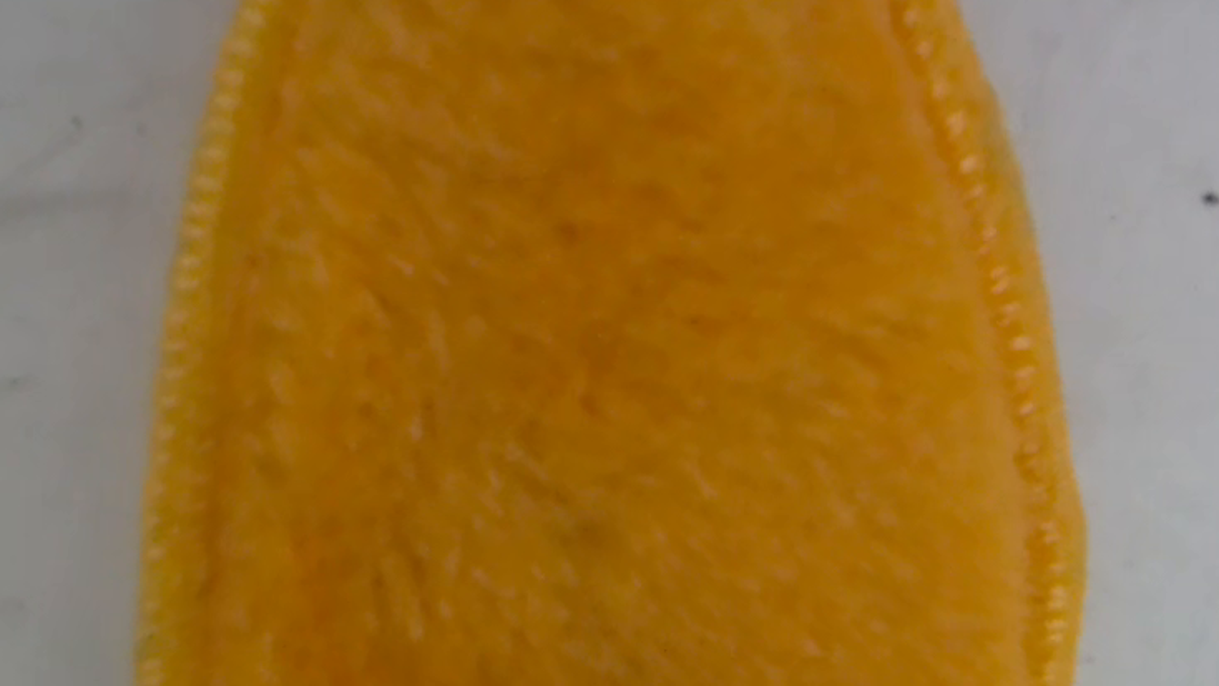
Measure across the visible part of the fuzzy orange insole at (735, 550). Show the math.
Physical size: about 7.9 cm
Edge pixels: (146, 550), (1080, 550)
Size in the image = 1080 - 146 = 934 px
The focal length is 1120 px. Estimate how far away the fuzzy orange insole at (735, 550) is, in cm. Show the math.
Distance = focal length * physical size / size in the image = 1120 * 7.9 / 934 = 9.5 cm
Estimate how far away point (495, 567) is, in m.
0.087
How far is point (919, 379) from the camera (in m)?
0.093
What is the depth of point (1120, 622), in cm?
11.1
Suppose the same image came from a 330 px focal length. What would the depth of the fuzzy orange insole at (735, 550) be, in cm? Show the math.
Distance = focal length * physical size / size in the image = 330 * 7.9 / 934 = 2.8 cm
